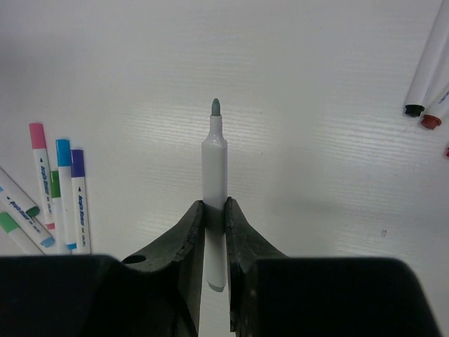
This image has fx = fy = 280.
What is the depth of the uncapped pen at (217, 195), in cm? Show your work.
True size ≈ 1.2 cm
Opposite edges: (203, 195), (226, 195)
Apparent size = 226 - 203 = 23 px
Depth = focal length * true size / apparent size = 280 * 1.2 / 23 = 14.6 cm
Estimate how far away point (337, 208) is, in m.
0.230
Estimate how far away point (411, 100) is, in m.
0.208
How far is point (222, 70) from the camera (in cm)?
25.3
